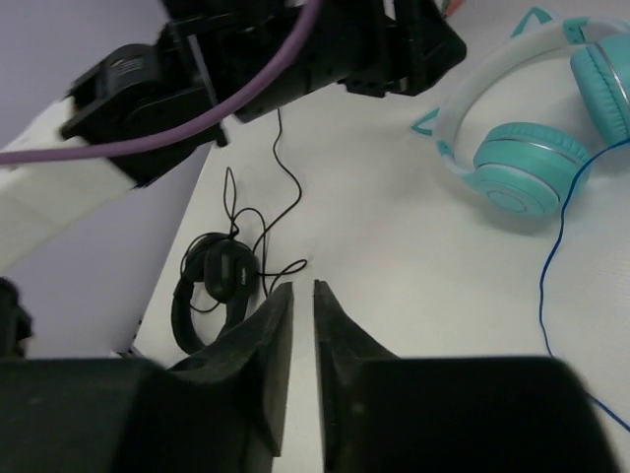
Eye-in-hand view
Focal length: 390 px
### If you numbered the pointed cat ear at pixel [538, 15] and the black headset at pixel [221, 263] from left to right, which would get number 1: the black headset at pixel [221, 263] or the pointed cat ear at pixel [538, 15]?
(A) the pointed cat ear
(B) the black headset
B

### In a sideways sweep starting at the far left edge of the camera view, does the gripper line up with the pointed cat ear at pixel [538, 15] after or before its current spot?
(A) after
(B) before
A

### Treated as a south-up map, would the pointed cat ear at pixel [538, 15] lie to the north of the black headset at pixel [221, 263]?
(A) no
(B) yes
A

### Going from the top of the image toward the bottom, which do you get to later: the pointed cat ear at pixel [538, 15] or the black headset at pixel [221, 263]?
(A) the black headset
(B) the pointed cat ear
A

